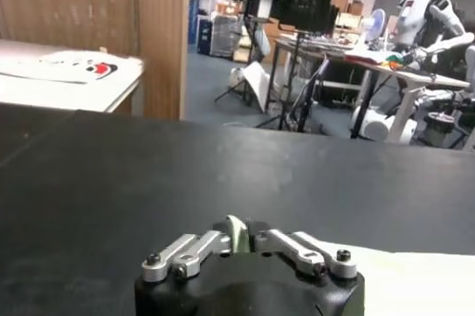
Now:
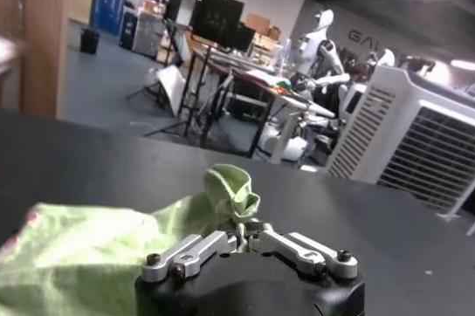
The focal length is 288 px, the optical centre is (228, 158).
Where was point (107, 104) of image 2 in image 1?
[199, 109]
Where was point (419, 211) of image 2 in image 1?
out of view
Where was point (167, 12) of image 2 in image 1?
[247, 9]
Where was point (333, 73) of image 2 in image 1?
[448, 36]
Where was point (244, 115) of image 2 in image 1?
[333, 102]
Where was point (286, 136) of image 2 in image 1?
[403, 117]
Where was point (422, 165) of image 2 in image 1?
out of view
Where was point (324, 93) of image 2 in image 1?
[435, 63]
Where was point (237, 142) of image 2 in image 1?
[333, 131]
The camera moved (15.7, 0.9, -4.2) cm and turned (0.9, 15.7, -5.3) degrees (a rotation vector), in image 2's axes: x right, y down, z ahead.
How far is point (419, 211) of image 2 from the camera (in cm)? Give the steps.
In image 1: out of view, so can't triangulate
Estimated depth ≈ 74.2 cm
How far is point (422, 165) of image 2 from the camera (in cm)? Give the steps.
In image 1: out of view, so can't triangulate
Estimated depth ≈ 131.5 cm
